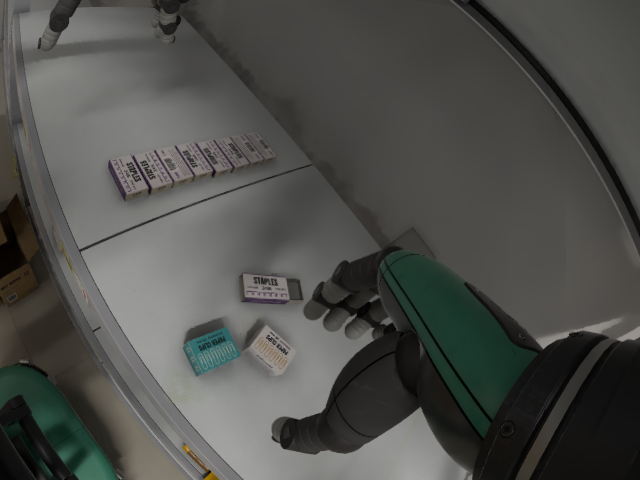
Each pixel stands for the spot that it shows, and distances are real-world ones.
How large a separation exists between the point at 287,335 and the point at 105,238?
0.907 feet

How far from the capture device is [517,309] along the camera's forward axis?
1.911 ft

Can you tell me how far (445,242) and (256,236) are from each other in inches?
15.64

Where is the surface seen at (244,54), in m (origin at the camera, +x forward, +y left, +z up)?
(0.735, 0.206, 0.505)

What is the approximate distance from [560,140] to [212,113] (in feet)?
2.189

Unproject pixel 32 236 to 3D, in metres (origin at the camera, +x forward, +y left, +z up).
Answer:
(0.721, 0.941, 0.011)

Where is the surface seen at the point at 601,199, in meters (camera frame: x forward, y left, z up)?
(0.411, -0.520, 0.075)

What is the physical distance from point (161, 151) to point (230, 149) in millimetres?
130

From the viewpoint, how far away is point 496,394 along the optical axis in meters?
0.060

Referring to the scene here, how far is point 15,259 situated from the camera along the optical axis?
826 millimetres

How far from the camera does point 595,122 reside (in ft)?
0.945

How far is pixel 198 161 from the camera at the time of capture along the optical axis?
0.465 m

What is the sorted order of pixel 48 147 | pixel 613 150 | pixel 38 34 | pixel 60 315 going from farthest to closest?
pixel 60 315 > pixel 38 34 > pixel 48 147 > pixel 613 150

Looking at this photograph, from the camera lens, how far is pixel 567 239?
1.560ft

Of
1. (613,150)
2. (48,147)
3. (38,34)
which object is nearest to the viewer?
(613,150)

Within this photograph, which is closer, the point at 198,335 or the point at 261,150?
the point at 198,335

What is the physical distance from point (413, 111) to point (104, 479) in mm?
1193

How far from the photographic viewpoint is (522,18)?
250 millimetres

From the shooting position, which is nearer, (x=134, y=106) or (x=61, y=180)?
(x=61, y=180)

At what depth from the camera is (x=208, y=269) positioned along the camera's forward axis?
40.1 cm

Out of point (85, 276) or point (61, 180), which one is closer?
point (85, 276)

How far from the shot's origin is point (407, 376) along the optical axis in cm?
8.7

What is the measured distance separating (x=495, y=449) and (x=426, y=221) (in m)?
0.628
